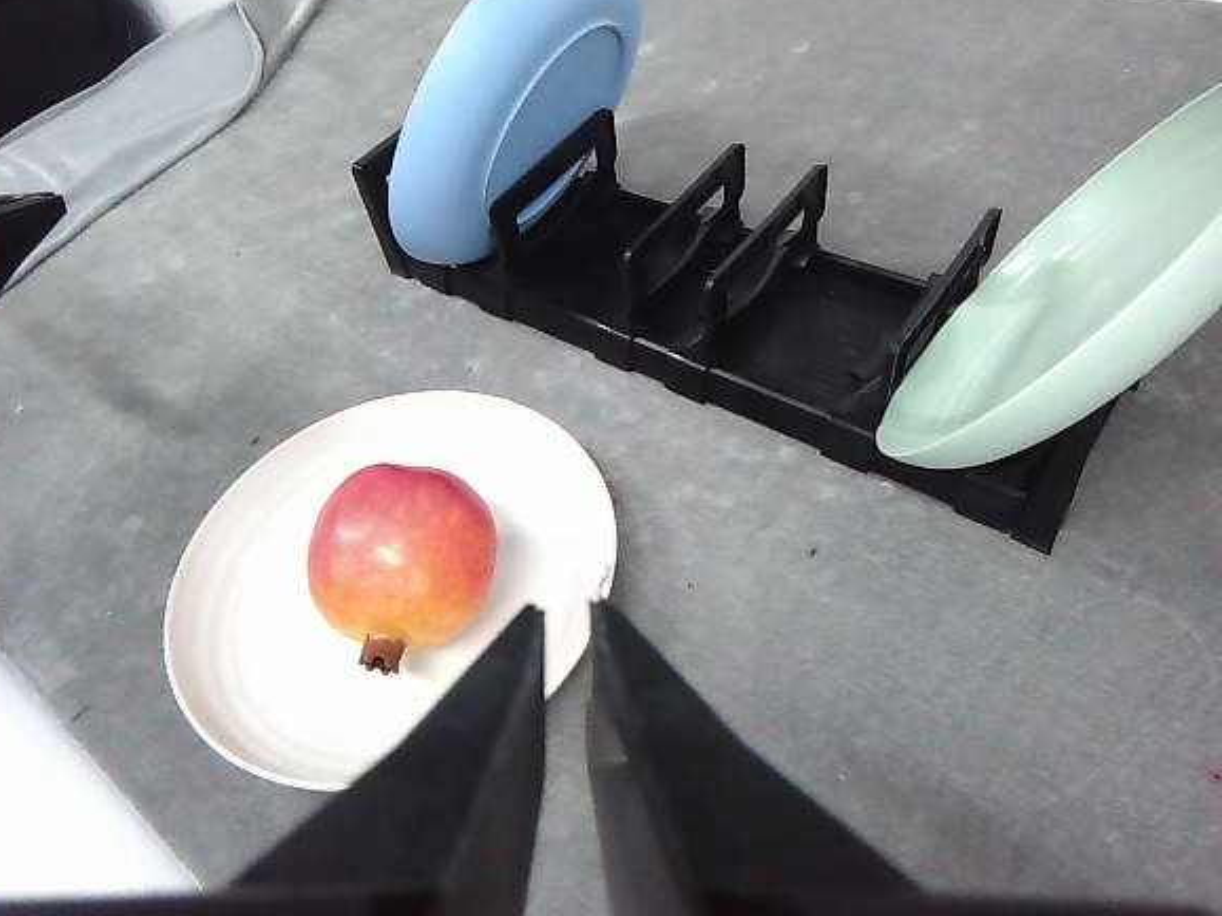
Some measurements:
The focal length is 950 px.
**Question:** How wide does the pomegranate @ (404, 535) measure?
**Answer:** 7.8 cm

